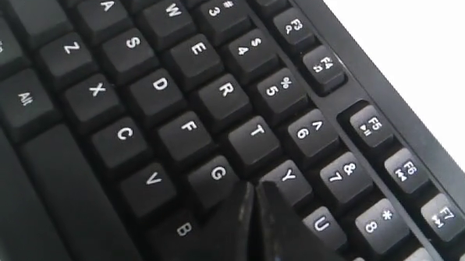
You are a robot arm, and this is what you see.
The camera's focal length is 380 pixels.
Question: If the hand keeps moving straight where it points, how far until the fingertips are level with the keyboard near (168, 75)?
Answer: It's 3.4 centimetres.

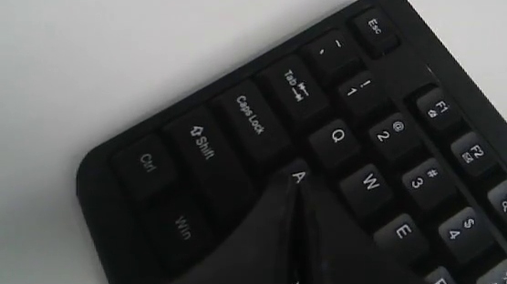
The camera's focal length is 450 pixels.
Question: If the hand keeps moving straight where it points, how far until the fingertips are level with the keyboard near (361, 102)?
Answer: It's 4.9 centimetres.

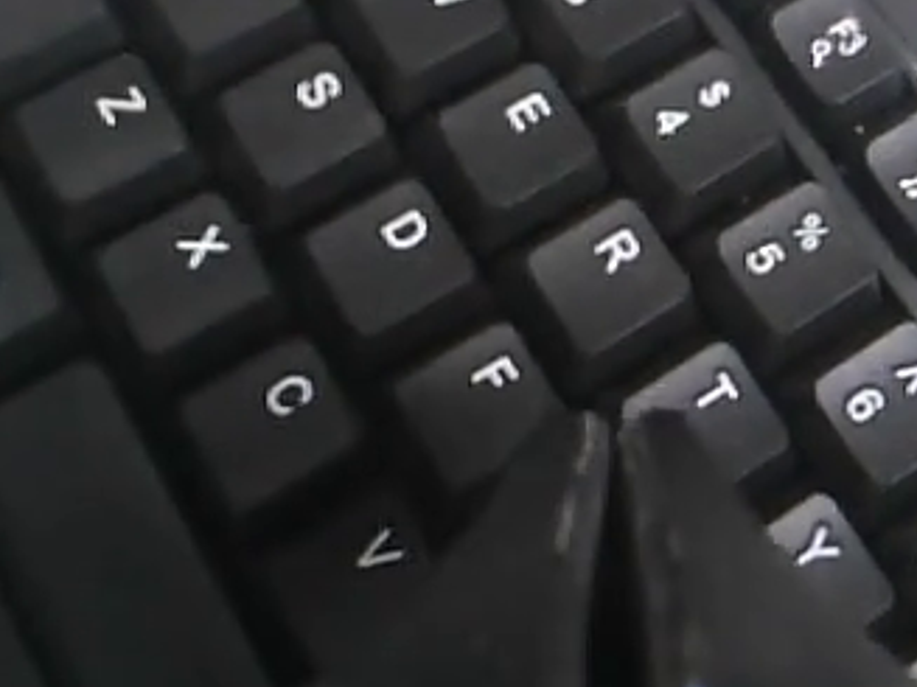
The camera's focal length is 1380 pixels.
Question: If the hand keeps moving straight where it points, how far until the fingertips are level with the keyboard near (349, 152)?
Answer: It's 4.4 centimetres.

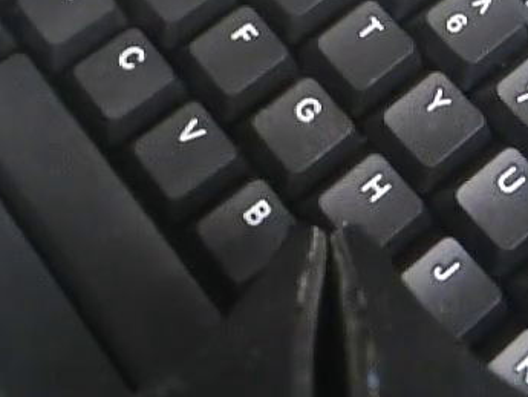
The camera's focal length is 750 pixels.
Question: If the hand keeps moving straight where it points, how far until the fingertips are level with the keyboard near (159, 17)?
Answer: It's 3.9 centimetres.

